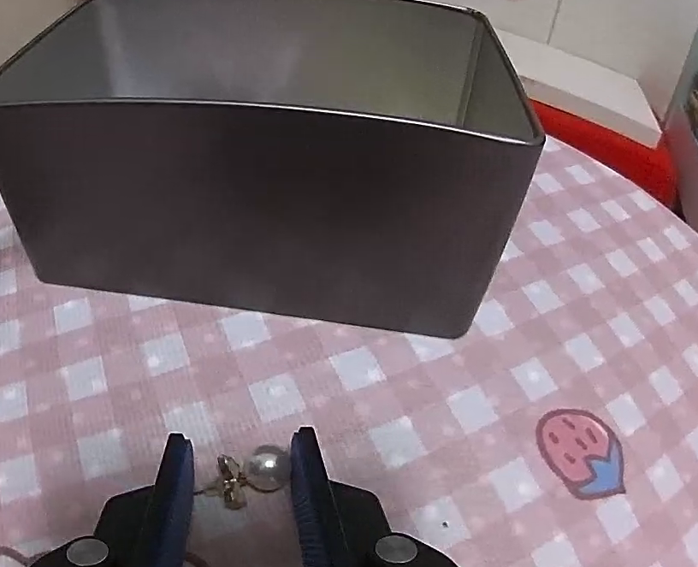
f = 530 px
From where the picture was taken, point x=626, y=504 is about 0.13 m away.
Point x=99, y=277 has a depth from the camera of 0.15 m.
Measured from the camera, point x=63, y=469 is 0.11 m away.
